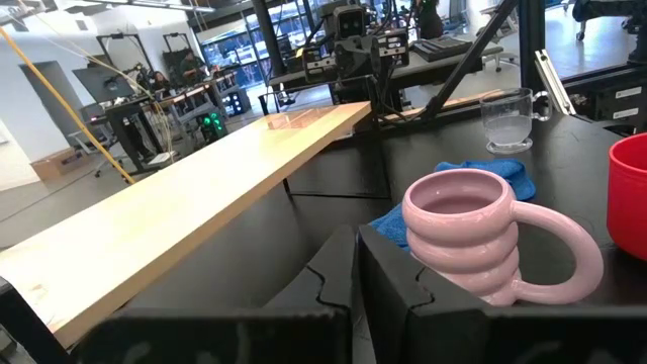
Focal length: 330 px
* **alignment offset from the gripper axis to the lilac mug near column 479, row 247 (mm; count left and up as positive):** -100, -66
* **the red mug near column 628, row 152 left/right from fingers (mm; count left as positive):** -255
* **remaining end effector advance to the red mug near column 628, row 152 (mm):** 182
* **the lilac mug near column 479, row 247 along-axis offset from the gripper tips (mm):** 109
